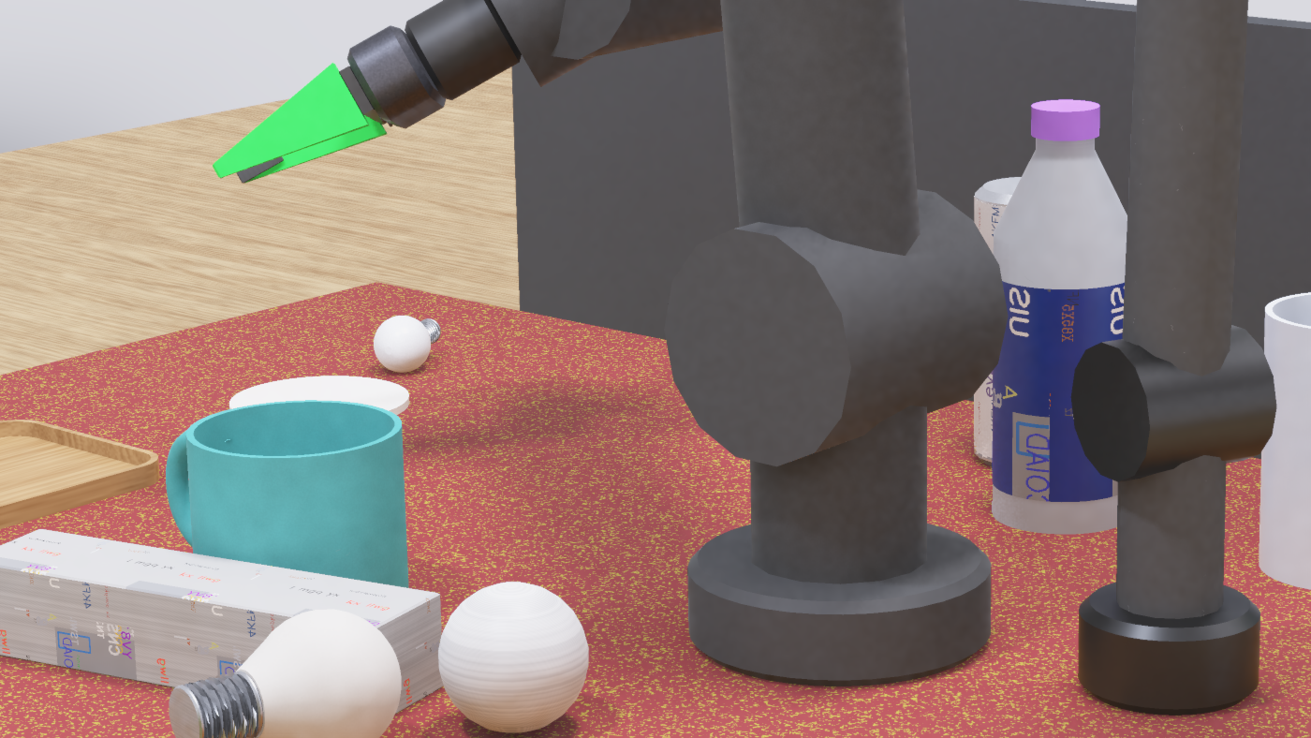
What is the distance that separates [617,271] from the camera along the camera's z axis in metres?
2.04

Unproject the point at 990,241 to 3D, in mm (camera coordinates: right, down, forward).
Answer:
(157, -60, 1549)

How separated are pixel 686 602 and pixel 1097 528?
204 millimetres

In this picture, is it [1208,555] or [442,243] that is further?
[442,243]

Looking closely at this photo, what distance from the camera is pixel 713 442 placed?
5.359 ft

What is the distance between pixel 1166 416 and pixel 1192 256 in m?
0.06

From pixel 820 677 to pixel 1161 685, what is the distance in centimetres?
13.3

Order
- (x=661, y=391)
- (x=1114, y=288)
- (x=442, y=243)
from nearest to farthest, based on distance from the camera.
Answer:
(x=1114, y=288) < (x=661, y=391) < (x=442, y=243)

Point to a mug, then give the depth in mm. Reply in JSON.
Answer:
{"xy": [295, 494], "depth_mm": 1327}

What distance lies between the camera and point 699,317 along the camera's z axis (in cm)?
129.4

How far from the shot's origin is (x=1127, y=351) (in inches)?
48.43

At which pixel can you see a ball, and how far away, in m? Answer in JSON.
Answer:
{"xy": [513, 657], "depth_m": 1.220}

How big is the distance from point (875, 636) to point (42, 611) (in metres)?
0.34

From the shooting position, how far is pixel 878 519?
1.30m

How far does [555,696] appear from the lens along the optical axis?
4.033 feet

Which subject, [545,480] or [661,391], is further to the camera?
[661,391]

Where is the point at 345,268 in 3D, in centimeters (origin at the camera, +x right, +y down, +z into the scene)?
(-51.8, -16.8, 551.6)

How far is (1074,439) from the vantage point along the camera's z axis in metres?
1.46

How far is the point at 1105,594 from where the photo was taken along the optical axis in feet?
4.21
